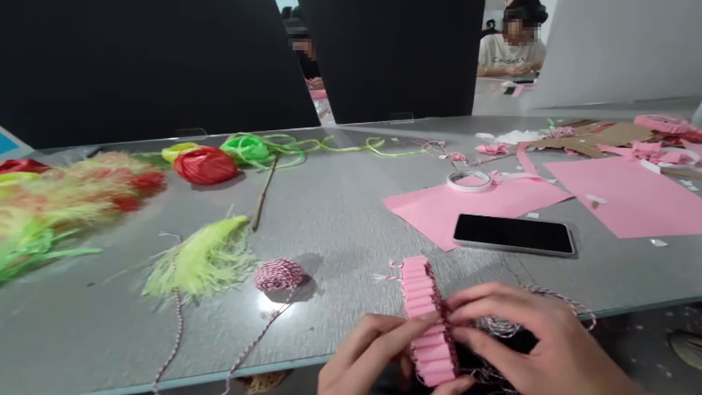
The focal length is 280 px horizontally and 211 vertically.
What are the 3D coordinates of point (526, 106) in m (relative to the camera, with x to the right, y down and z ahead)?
(0.713, -0.503, 1.042)

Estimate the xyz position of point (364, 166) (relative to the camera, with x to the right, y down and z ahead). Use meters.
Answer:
(0.037, -0.096, 0.681)

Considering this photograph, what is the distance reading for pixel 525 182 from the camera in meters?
0.50

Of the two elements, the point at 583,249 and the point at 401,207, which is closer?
the point at 583,249

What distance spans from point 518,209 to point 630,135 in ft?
1.73

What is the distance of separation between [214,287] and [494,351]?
0.36 metres

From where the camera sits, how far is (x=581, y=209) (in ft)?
1.33

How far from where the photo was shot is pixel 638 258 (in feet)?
0.97

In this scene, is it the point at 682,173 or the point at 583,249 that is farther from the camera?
the point at 682,173

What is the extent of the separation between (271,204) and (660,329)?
1522mm

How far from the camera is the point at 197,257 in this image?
0.46 metres

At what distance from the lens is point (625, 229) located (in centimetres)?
34.4

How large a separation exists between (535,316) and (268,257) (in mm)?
374

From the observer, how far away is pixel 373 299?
1.115 feet

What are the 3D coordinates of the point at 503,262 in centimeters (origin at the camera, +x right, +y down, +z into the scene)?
(20.3, 11.7, 34.0)

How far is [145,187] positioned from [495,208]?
28.44 inches

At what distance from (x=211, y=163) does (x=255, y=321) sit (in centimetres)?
48.3

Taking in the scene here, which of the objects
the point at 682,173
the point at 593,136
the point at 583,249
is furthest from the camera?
the point at 593,136

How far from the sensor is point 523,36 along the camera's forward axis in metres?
1.50

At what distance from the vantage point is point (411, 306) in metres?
0.22

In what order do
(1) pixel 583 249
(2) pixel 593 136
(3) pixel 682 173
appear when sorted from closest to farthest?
(1) pixel 583 249, (3) pixel 682 173, (2) pixel 593 136

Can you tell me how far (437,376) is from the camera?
0.596 ft
